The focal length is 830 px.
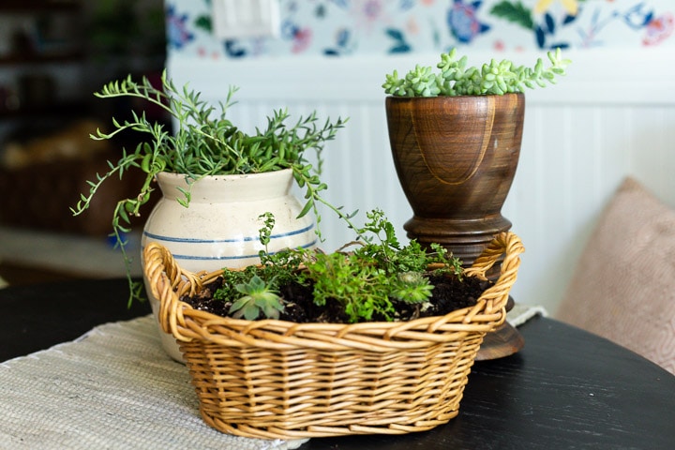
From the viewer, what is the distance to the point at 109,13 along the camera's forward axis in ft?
17.3

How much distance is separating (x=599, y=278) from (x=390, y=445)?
2.95ft

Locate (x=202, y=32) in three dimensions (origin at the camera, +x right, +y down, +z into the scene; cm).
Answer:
(-37, -52, 224)

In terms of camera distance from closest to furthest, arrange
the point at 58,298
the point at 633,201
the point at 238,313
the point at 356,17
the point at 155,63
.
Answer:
the point at 238,313, the point at 58,298, the point at 633,201, the point at 356,17, the point at 155,63

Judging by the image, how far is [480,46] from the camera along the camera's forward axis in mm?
1812

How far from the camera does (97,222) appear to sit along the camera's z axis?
3.85m

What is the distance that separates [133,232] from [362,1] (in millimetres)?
2482

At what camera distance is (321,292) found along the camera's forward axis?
713 mm

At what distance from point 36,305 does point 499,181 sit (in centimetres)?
70

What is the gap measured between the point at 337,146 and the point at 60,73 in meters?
4.10

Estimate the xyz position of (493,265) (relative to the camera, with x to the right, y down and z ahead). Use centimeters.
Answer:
(17, 4, 90)

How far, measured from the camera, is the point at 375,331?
2.13 ft

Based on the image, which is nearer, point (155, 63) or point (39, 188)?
point (39, 188)

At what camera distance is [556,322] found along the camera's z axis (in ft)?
3.50

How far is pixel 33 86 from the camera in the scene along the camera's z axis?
205 inches

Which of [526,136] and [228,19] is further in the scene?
[228,19]

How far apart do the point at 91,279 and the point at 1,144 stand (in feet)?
13.3

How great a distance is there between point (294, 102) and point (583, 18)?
75 cm

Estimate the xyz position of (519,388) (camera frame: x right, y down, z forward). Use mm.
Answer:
(183, 164, 828)

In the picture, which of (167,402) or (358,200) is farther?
(358,200)

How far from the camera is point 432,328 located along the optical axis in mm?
658

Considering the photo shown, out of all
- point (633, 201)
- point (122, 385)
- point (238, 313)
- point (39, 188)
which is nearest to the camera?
point (238, 313)

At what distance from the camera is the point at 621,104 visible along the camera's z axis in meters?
1.66
